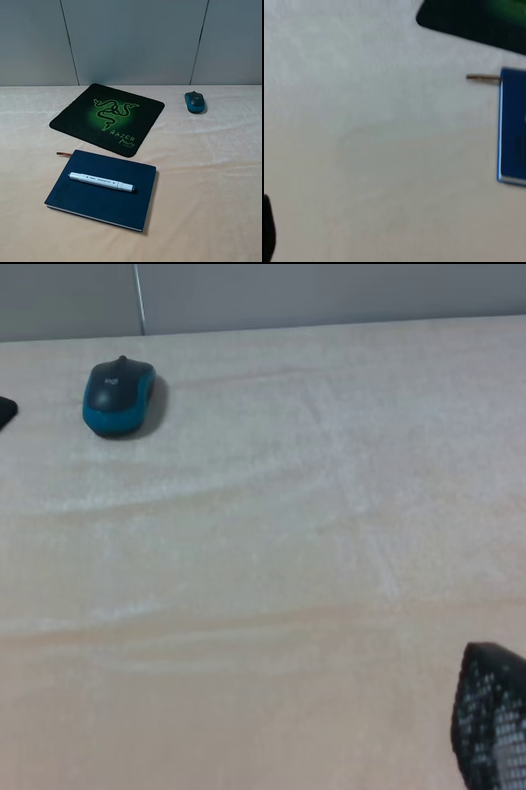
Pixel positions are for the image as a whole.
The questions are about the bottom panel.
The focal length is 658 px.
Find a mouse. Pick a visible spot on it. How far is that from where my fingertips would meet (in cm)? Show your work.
Where the fingertips would meet: at (198, 700), depth: about 12.0 cm
Mouse: at (117, 393), depth: about 54.7 cm
Ahead = object depth - fingertip depth = 54.7 - 12.0 = 42.7 cm
Right of the fingertips: about -5.0 cm
Down from the fingertips: about -14.5 cm
Straight-line distance = sqrt(ahead^2 + right^2 + down^2) = sqrt(42.7^2 + (-5.0)^2 + (-14.5)^2) = 45.4 cm
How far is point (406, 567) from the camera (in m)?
0.45
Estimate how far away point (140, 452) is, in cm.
55.0
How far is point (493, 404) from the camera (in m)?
0.55
